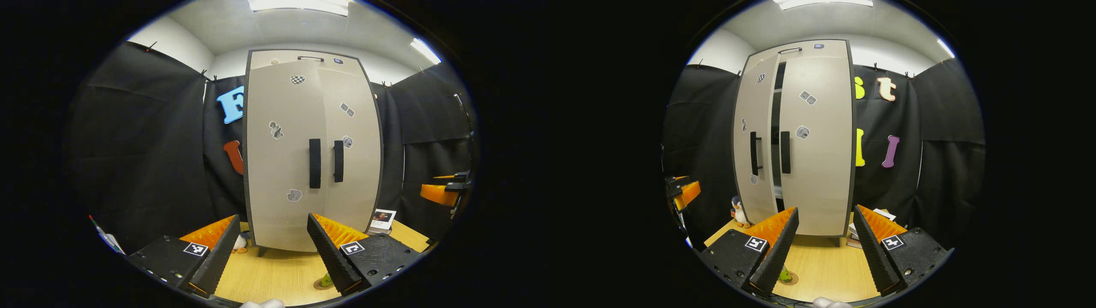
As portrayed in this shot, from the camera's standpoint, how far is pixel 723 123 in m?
0.607

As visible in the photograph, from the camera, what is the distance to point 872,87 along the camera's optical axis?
0.738 m

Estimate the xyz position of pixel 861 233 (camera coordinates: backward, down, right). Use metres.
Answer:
(-0.104, 0.077, 0.038)

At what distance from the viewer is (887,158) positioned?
2.872ft

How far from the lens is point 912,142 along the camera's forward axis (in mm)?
812

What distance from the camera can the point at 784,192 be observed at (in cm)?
42.4

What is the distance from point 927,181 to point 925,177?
1.84 inches

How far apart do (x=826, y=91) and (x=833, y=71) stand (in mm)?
105

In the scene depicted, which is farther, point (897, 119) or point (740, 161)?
point (897, 119)

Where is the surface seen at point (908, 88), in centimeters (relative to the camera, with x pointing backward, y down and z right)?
(-69.5, -73.0, 73.6)

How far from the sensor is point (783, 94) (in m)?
0.346

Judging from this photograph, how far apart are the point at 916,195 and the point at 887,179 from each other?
384mm

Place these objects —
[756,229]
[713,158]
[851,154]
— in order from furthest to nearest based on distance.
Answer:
[713,158]
[851,154]
[756,229]

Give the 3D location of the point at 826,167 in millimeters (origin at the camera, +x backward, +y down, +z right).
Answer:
(-406, 11, 12)

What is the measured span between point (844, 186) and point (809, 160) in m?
0.148

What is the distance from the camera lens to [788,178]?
0.411m

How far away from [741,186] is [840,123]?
1.551 feet

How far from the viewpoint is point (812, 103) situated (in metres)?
0.358

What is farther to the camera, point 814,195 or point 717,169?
point 717,169

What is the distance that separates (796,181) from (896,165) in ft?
2.662

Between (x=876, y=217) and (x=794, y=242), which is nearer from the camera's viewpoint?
(x=876, y=217)

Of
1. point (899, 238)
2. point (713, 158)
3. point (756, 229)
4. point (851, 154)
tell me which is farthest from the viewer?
point (713, 158)

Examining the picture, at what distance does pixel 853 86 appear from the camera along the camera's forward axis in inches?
13.74
